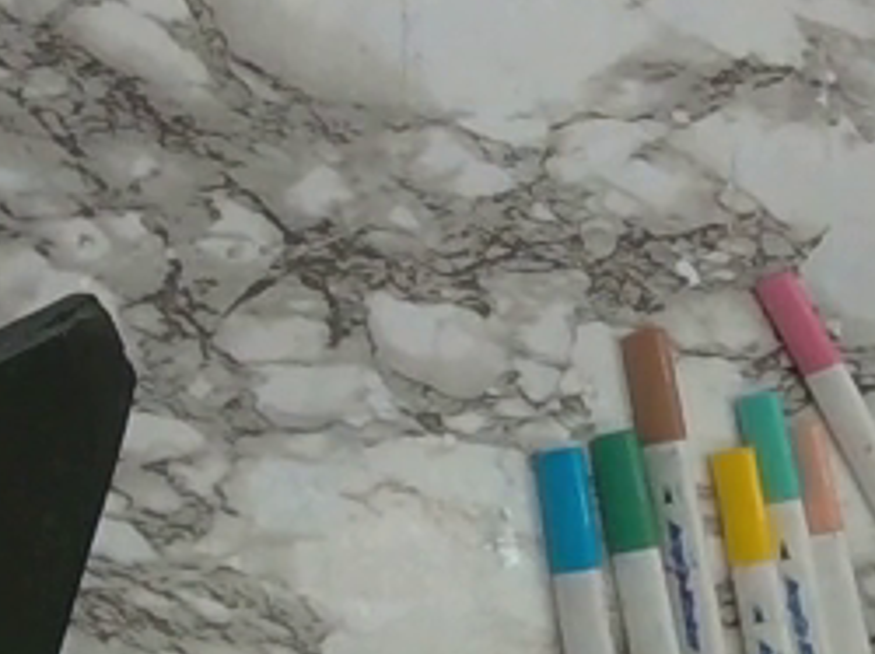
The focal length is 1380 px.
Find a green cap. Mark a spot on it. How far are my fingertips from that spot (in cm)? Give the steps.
Where the fingertips would meet: pixel (506, 322), depth ≈ 14.9 cm
Green cap: pixel (617, 463), depth ≈ 35.2 cm
Ahead = object depth - fingertip depth = 35.2 - 14.9 = 20.3 cm
Right of the fingertips ≈ 1.9 cm
Down from the fingertips ≈ 6.1 cm
Straight-line distance = √(ahead² + right² + down²) = √(20.3² + 1.9² + 6.1²) = 21.3 cm
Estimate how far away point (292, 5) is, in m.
0.352
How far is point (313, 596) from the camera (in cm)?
30.9
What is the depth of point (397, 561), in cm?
32.1
